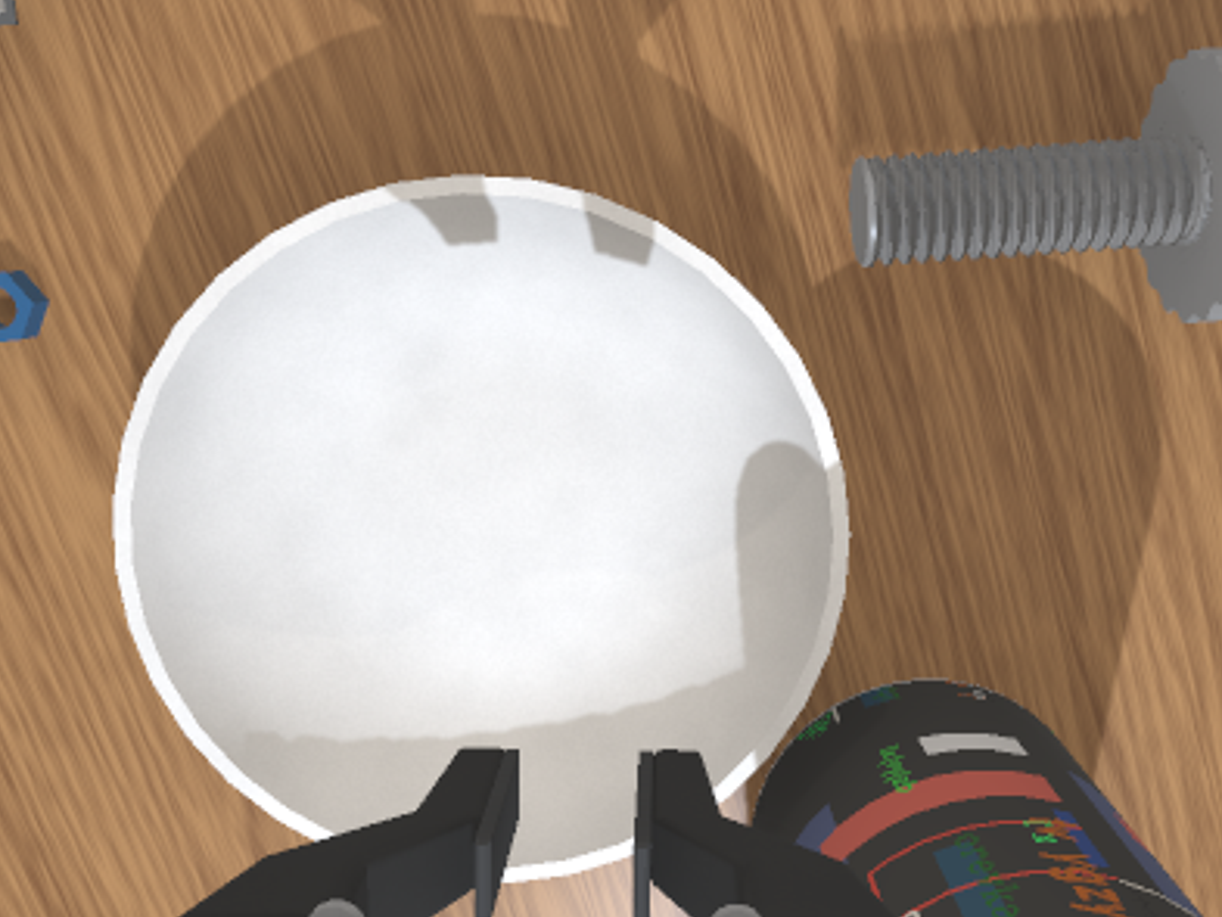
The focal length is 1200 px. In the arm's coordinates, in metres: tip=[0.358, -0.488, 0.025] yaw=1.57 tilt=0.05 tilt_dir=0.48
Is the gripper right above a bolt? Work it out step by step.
Bolt: at (1195, 191)
Spot straight below the gripper: (600, 574)
Offset right in the picture ≈ 0.103 m
Offset up in the picture ≈ 0.079 m
Picture right, in the arm's axes = (cos(yaw), sin(yaw)) = (cos(1.57), sin(1.57)) = (0.001, 1.000)
Picture up, in the arm's axes = (-sin(yaw), cos(yaw)) = (-1.000, 0.001)
Move = offset right * picture right + offset up * picture up = 0.103 * (0.001, 1.000) + 0.079 * (-1.000, 0.001) = (-0.079, 0.103) m
Goal = tip + move = (0.358, -0.488) + (-0.079, 0.103) = (0.279, -0.385) m
Length of the move = sqrt((-0.079)^2 + 0.103^2) = 0.130 m
Lined up (within 0.02 m)? 0.130 >= 0.02, so no
